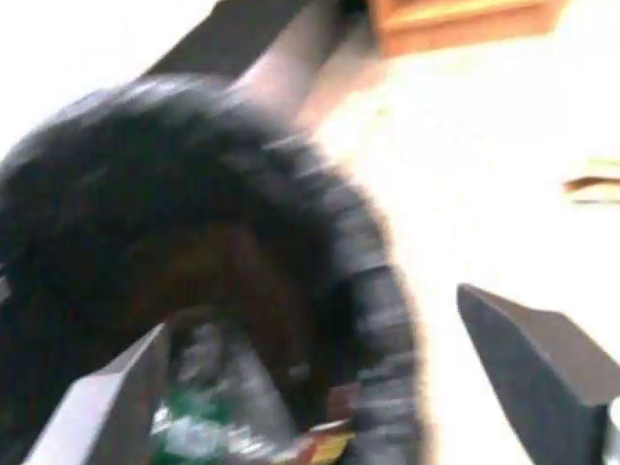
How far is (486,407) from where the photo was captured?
491 millimetres

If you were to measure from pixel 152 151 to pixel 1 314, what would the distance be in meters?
0.12

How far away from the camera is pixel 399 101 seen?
3.357 feet

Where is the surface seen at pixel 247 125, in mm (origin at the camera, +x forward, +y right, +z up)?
(227, -32, 41)

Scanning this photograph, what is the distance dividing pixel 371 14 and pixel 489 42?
1.702 ft

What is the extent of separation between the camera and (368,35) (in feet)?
4.45

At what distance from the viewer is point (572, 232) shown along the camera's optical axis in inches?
23.88

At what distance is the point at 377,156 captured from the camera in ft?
2.99

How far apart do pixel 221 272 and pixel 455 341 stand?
36.4cm

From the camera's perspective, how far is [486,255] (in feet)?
2.08

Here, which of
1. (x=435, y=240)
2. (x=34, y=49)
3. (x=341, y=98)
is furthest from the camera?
(x=341, y=98)

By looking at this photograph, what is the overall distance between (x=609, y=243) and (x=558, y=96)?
31.4 cm

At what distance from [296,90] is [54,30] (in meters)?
0.64

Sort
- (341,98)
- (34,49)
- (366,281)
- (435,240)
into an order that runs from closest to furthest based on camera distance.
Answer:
(366,281) → (34,49) → (435,240) → (341,98)

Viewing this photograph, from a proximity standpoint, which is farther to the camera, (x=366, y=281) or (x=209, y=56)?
(x=209, y=56)

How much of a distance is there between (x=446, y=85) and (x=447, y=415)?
0.64 metres

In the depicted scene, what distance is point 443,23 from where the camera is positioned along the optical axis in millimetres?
1086

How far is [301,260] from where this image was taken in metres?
0.26

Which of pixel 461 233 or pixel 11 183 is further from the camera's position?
pixel 461 233

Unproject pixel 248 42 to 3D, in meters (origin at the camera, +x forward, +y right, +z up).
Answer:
(0.900, -0.126, 0.289)

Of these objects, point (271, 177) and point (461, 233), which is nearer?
point (271, 177)

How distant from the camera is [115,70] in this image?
62.0 centimetres

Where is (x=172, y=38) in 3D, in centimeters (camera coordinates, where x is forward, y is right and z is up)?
(69.9, -22.0, 23.1)
